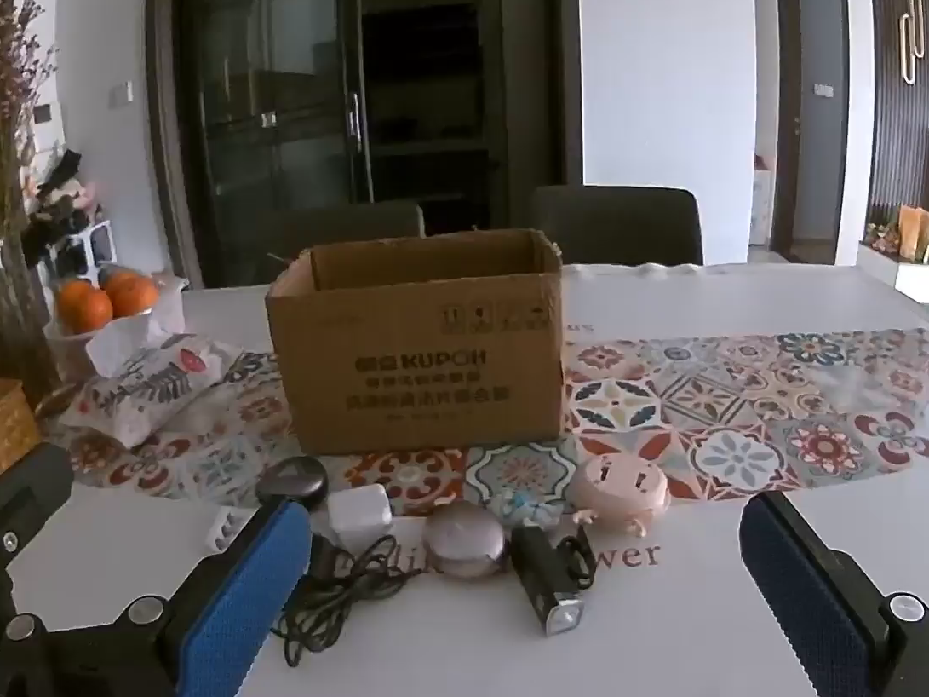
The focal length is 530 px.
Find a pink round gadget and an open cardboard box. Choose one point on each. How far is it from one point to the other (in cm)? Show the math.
Pink round gadget: at (618, 485), depth ~ 34.2 cm
Open cardboard box: at (422, 347), depth ~ 39.4 cm
Difference in the image plane ~ 16.8 cm
Depth difference = 39.4 - 34.2 = 5.2 cm
Distance = sqrt(difference in the image plane**2 + depth difference**2) = sqrt(16.8**2 + 5.2**2) = 17.6 cm
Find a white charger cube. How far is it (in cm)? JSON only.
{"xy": [356, 510], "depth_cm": 33.6}
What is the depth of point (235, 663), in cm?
6.7
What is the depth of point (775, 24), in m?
3.008
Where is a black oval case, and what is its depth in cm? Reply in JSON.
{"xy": [291, 480], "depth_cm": 36.3}
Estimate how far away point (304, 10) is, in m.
1.448
